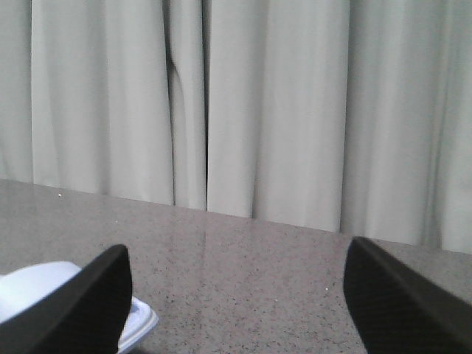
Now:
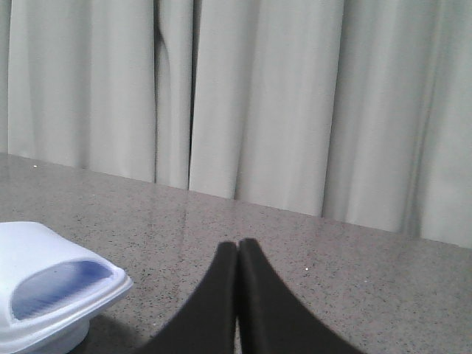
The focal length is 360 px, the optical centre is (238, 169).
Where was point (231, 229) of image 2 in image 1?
[251, 250]
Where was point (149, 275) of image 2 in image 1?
[172, 302]
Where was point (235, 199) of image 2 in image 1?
[253, 218]
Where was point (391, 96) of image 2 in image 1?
[402, 109]
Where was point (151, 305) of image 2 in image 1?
[176, 333]
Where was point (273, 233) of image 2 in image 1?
[292, 252]
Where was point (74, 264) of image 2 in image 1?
hidden
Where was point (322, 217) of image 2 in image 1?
[340, 232]
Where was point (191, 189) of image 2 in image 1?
[209, 210]
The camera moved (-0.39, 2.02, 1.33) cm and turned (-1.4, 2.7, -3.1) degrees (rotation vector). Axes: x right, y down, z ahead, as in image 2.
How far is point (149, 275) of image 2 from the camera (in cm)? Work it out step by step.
Match in image 1: (172, 302)
Lens distortion: small
Without the rotation = (172, 302) rotated by (1.4, -2.7, 3.1) degrees = (148, 289)
Disparity in y = 289 - 275 = 14 px
Pixels from centre = 289 - 169 = 120 px
Depth = (focal length * move down - pixels from centre * move ahead) / disparity = (360 * 2.02 - 120 * 1.33) / 14 = (727.2 - 159.6) / 14 = 567.6 / 14 = 40.5 cm
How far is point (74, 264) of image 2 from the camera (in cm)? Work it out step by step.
Match in image 1: hidden, so can't triangulate
Estimated depth ≈ 26.0 cm
